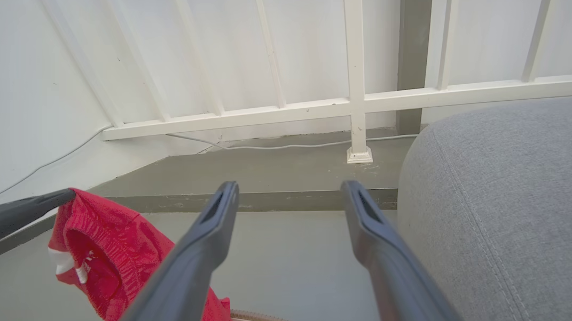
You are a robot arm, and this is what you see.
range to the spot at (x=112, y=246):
23.3 cm
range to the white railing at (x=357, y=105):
68.3 cm
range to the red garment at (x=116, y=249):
23.5 cm
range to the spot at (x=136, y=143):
96.0 cm
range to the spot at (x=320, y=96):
94.1 cm
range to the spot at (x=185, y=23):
64.7 cm
